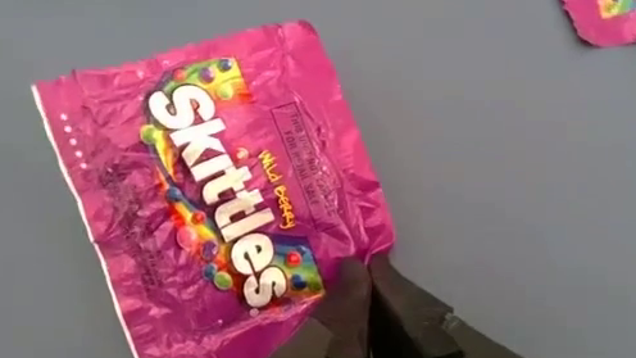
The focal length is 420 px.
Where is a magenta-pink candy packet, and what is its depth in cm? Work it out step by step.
Position in the image: (205, 136)
Edge pixels: (95, 244), (360, 141)
Apparent size = sqrt((360 - 95)^2 + (244 - 141)^2) = 284 px
True size: about 7.3 cm
Distance = focal length * true size / apparent size = 420 * 7.3 / 284 = 10.8 cm
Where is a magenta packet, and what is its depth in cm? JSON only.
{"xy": [626, 9], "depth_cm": 14.6}
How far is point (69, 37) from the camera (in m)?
0.137
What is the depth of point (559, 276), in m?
0.123
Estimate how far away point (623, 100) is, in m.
0.143
